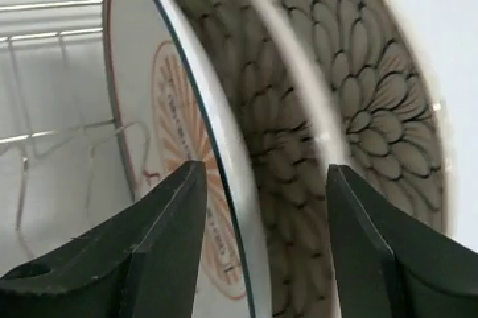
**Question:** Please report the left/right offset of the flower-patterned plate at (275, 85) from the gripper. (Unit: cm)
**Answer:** right 0.5

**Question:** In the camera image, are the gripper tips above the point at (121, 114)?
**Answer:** no

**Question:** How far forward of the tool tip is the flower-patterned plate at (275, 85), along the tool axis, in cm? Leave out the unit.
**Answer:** 3.5

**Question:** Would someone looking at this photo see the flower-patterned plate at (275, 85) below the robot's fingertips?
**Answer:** no

